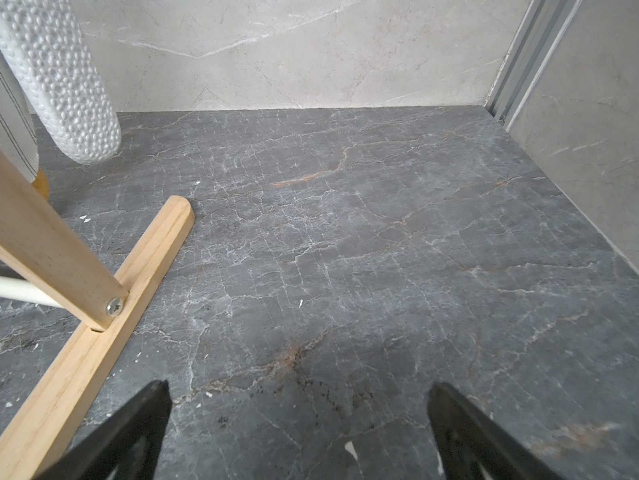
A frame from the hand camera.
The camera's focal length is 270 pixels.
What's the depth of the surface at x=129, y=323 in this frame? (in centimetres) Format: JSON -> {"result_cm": 17.2}
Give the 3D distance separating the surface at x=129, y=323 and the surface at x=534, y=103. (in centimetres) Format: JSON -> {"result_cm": 52.7}
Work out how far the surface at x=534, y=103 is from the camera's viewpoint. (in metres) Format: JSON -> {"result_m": 0.390}
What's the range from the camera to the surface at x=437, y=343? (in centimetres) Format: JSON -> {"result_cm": 18.3}
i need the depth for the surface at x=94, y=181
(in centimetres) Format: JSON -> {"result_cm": 27.7}
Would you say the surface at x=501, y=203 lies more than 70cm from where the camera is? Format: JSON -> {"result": false}
